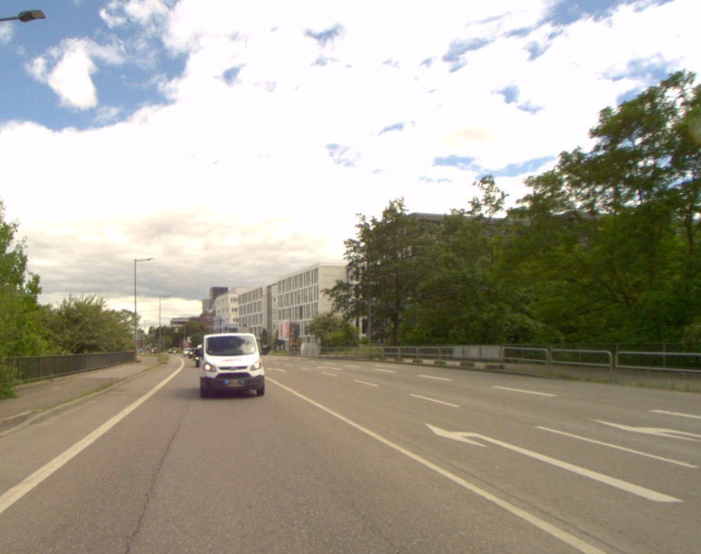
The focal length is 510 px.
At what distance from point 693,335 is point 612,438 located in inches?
499

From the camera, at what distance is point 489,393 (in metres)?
17.1

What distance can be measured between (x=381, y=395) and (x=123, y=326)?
36.6 m

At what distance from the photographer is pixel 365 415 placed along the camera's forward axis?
11878 millimetres

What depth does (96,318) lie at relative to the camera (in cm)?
4008

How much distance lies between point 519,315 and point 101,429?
38837mm

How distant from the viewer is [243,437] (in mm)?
8889

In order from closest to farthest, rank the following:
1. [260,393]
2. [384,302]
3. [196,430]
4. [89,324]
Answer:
[196,430], [260,393], [89,324], [384,302]

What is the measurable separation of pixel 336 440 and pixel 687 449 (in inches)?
199

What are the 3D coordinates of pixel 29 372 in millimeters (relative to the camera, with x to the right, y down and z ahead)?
(-11553, 3291, 16054)

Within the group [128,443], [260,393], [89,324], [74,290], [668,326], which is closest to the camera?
[128,443]

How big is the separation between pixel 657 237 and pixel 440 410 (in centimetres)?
1610

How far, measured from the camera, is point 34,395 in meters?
14.0

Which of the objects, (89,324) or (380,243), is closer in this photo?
(89,324)

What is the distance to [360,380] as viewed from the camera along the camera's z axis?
2193 cm

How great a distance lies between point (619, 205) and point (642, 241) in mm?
6764

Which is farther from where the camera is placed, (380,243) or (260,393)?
(380,243)

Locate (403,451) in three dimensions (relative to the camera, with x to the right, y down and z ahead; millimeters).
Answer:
(731, 2684, 8085)

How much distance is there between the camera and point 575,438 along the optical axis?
31.4 feet

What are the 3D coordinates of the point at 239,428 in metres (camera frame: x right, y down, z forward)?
(-2.26, 3.03, 9.90)

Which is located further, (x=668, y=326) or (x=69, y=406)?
(x=668, y=326)

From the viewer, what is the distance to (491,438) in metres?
9.42

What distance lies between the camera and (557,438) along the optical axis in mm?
9577
